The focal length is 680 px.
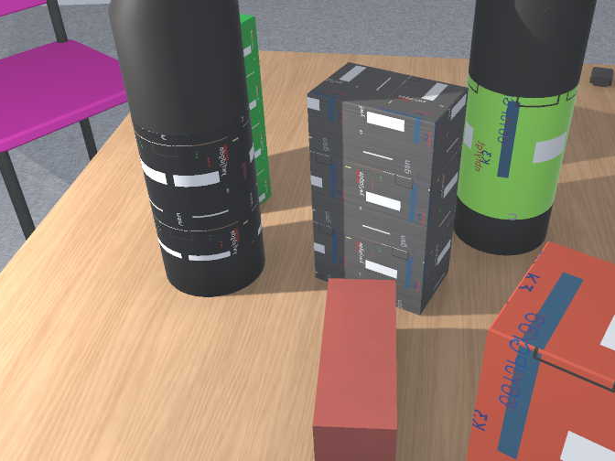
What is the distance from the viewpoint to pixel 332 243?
21.89 inches

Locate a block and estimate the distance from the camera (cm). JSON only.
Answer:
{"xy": [357, 373], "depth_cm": 43.4}

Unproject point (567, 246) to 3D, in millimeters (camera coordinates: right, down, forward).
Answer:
(237, 15, 610)

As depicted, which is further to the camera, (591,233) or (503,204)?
(591,233)

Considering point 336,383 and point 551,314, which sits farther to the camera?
point 336,383

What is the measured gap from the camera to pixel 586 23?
0.487 meters

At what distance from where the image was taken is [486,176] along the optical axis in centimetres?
56.5

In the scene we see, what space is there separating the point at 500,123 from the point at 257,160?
23.4 cm

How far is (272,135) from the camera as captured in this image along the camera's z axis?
2.604 feet

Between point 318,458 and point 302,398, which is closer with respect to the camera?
point 318,458

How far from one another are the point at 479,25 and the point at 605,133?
13.29 inches

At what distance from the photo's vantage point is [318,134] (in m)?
0.500

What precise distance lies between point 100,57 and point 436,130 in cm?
154.3

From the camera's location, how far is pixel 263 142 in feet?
2.137

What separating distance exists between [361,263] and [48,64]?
1485 mm

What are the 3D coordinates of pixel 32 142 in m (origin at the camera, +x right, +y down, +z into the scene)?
(-0.949, -0.305, 2.400)

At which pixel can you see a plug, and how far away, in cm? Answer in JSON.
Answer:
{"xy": [601, 77], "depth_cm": 86.2}

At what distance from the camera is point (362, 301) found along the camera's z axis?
0.487m

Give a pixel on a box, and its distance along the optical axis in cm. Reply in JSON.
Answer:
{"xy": [385, 177], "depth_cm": 48.9}

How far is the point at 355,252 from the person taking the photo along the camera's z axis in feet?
1.796
